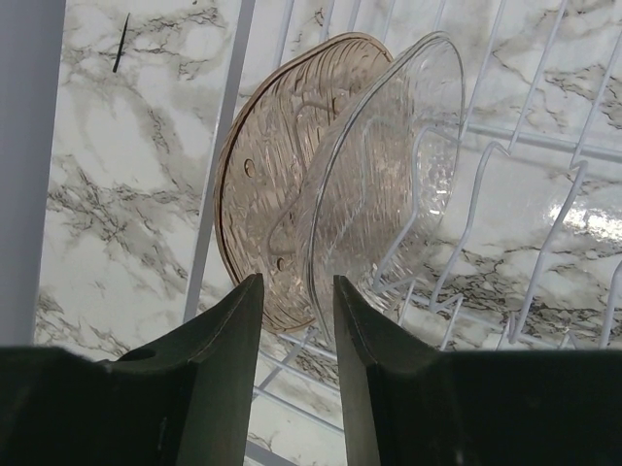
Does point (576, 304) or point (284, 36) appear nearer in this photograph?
point (576, 304)

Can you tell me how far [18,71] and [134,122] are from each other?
13.4 cm

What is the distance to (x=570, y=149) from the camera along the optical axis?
8.68 inches

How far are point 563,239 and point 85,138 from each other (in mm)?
399

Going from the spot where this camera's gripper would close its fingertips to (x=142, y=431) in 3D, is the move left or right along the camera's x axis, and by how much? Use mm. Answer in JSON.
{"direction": "left", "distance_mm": 18}

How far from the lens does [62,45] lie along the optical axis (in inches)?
13.79

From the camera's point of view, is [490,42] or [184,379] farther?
[490,42]

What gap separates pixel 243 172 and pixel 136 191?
24.0 cm

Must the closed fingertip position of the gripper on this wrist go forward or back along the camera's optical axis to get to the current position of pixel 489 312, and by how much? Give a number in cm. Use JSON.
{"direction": "forward", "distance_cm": 9.9}

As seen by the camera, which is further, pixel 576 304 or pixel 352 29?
pixel 352 29

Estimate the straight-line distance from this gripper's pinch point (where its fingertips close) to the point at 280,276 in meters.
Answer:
0.035

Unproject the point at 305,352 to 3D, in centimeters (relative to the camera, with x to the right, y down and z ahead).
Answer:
(-0.6, 9.1, 30.1)

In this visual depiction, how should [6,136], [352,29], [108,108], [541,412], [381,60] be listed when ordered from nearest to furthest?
[541,412]
[381,60]
[352,29]
[108,108]
[6,136]

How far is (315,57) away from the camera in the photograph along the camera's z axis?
15.3cm

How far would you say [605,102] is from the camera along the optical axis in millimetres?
212

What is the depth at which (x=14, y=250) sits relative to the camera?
0.411m

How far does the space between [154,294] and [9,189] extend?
195mm

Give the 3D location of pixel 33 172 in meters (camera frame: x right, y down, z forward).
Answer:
(-0.293, -0.069, 0.394)

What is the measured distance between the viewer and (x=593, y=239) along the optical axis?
0.222 m

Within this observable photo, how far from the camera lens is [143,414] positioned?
5.1 cm

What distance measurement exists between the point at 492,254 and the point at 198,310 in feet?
0.787

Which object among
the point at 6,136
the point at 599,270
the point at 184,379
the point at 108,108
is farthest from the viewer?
the point at 6,136

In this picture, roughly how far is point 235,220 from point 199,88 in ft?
0.664

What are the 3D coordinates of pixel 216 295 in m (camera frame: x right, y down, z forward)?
(-0.083, 0.050, 0.325)

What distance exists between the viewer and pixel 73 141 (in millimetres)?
361

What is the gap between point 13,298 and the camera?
1.406 feet

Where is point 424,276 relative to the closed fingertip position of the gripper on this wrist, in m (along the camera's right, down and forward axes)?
(0.082, 0.008, 0.111)
